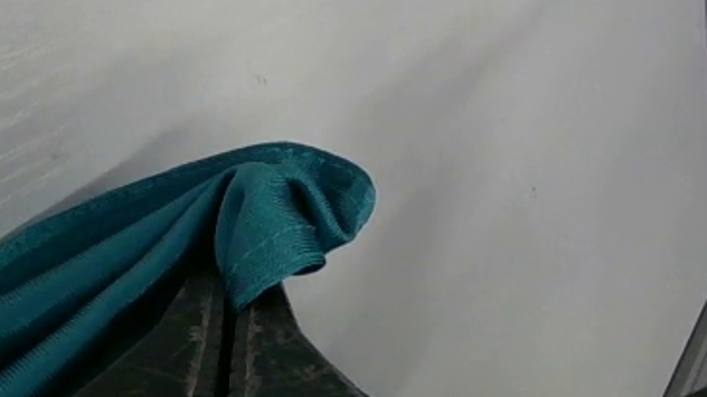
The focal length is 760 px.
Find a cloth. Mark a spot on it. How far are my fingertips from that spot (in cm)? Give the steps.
Where the fingertips would meet: at (237, 280), depth: about 14.9 cm
Cloth: at (29, 303), depth: about 14.2 cm
Forward = object depth - fingertip depth = 14.2 - 14.9 = -0.7 cm
Right of the fingertips: about -3.9 cm
Down from the fingertips: about 0.4 cm
Straight-line distance = sqrt(forward^2 + right^2 + down^2) = sqrt((-0.7)^2 + (-3.9)^2 + 0.4^2) = 4.0 cm
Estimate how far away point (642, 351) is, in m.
0.471
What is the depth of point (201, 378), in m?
0.088
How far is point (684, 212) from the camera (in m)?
0.519
